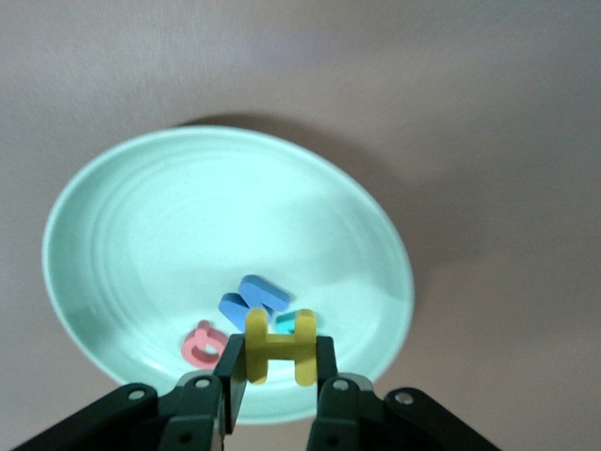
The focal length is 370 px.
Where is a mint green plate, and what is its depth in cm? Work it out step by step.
Location: (180, 211)
Edges: (44, 269), (401, 245)
Size in pixels = √((401 − 44)² + (269 − 245)²) = 358 px
Real size ≈ 18.7 cm
Distance from the camera = focal length × real size / size in pixels = 370 × 18.7 / 358 = 19.3 cm
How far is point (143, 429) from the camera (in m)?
0.104
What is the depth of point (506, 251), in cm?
20.5
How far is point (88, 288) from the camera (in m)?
0.214
